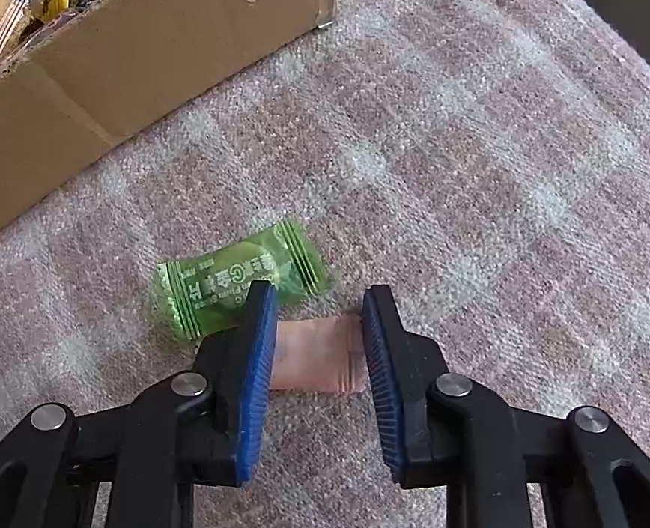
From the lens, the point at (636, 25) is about 0.450 m away.
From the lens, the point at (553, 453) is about 0.070 m away.
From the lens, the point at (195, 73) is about 0.144 m away.
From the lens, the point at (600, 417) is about 0.071 m away.
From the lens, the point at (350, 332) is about 0.129 m away.
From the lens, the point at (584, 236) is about 0.129 m away.
